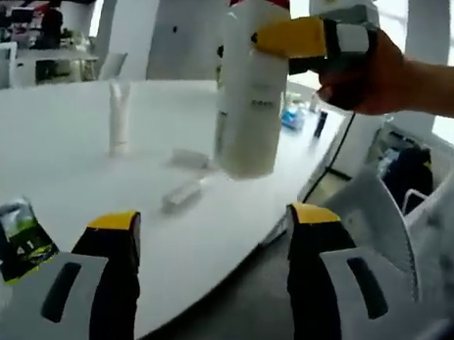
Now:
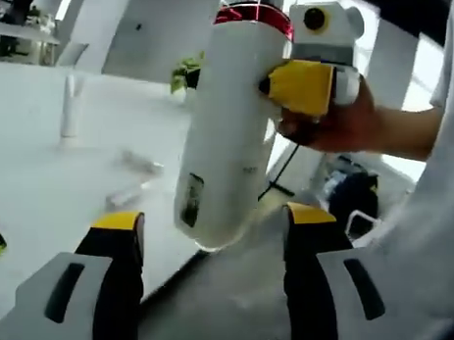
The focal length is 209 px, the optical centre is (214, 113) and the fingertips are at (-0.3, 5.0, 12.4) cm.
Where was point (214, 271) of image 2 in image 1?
[275, 262]
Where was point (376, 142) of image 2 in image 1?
[415, 101]
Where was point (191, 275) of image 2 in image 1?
[256, 266]
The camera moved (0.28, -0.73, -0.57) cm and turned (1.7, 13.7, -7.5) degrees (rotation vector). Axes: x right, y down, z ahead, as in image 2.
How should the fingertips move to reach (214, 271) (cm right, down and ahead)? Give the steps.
In image 1: (275, 262)
Lens distortion: too large to triangulate
Depth ≈ 26.6 cm
Right of the camera ≈ -0.1 cm
Down from the camera ≈ 25.8 cm
Offset = (right, down, depth) - fingertips = (-0.1, 25.8, 26.6) - (-0.3, 5.0, 12.4) = (0.2, 20.8, 14.2) cm
Would the fingertips close on that exact spot? no
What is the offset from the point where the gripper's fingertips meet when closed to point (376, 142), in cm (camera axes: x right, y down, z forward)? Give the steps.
In image 1: (415, 101)
Lens distortion: too large to triangulate
Depth ≈ 17.7 cm
Right of the camera ≈ 17.8 cm
Down from the camera ≈ 3.2 cm
Offset = (right, down, depth) - fingertips = (17.8, 3.2, 17.7) - (-0.3, 5.0, 12.4) = (18.1, -1.8, 5.3) cm
Would the fingertips close on that exact spot? no
